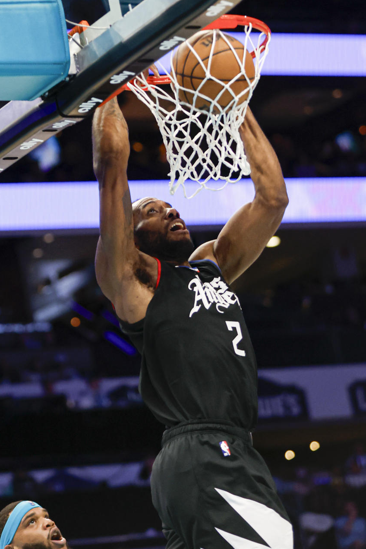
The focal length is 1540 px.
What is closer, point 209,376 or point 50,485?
point 209,376

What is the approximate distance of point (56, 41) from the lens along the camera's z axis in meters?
4.75

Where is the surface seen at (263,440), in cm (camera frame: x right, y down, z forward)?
(120, 248, 2290)

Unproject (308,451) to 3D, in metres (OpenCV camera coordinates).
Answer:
(1.88, 2.65, 23.04)

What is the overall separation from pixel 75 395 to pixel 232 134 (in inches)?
581

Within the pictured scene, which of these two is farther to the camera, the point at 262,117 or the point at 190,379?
the point at 262,117

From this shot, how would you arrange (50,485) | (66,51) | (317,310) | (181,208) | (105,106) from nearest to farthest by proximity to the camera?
(66,51), (105,106), (181,208), (50,485), (317,310)

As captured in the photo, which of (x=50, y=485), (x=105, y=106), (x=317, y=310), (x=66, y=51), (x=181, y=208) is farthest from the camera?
(x=317, y=310)

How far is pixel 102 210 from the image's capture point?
5531 mm

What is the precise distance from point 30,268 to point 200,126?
1908 centimetres

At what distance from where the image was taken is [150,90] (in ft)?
20.3

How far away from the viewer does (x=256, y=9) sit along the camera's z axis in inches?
827

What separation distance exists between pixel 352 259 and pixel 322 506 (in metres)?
8.33

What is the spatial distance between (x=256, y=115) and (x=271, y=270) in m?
7.17

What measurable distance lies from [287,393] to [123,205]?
17124 mm

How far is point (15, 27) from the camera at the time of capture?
476 cm

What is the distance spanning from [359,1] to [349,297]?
524 centimetres

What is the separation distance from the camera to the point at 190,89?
20.0ft

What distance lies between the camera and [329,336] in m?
23.5

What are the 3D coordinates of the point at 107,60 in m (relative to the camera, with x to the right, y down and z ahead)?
(-0.22, -0.62, 4.43)

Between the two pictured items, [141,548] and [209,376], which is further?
[141,548]

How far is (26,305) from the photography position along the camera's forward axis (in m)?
24.4

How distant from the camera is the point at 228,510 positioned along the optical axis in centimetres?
518
